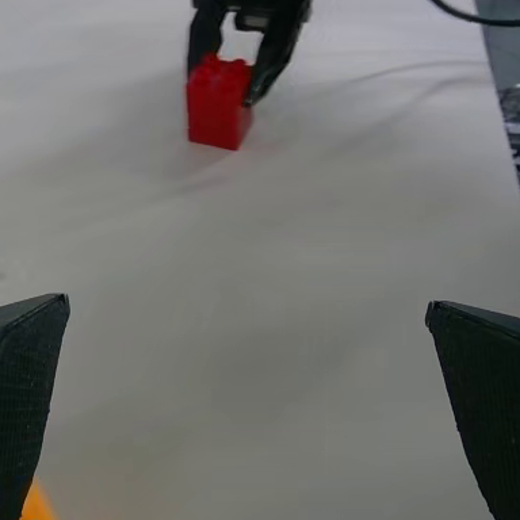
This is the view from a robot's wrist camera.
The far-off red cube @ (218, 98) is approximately 34 mm in width.
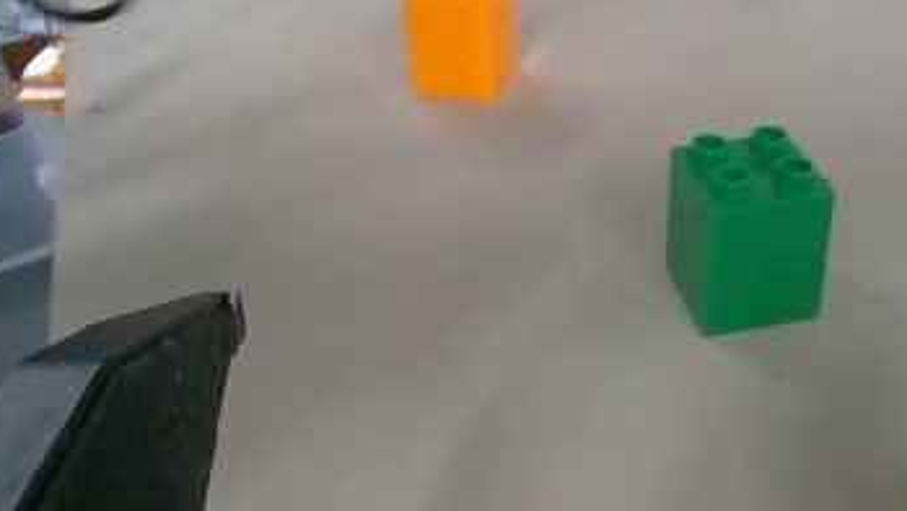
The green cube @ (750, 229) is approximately 42 mm in width.
